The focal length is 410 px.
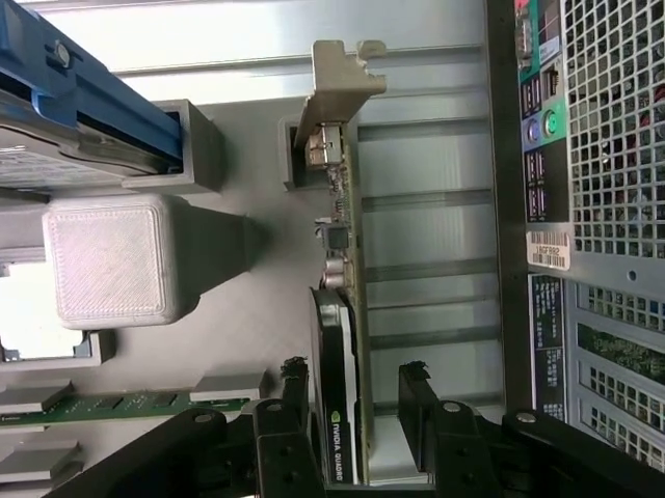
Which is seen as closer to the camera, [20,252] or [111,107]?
[111,107]

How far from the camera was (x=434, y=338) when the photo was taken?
0.775 ft

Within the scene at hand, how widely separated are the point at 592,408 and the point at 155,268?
0.22 meters

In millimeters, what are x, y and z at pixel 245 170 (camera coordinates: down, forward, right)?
(-46, 225, -47)

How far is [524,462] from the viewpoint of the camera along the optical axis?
0.09 meters

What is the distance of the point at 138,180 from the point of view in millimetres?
182

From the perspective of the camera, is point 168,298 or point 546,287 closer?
point 168,298

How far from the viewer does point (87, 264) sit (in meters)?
0.08

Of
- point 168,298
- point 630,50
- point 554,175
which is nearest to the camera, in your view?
point 168,298

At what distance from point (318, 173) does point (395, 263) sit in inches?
2.60

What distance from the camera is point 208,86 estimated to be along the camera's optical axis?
22.5 centimetres

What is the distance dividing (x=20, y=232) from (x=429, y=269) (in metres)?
0.23

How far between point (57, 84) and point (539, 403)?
0.824ft

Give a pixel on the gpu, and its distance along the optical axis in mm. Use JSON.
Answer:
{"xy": [339, 353], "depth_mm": 152}

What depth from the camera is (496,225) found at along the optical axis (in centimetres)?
21.6

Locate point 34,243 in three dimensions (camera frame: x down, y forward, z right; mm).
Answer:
(-6, 222, -162)

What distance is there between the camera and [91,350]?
21.3cm

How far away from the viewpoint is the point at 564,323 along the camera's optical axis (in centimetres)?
22.0
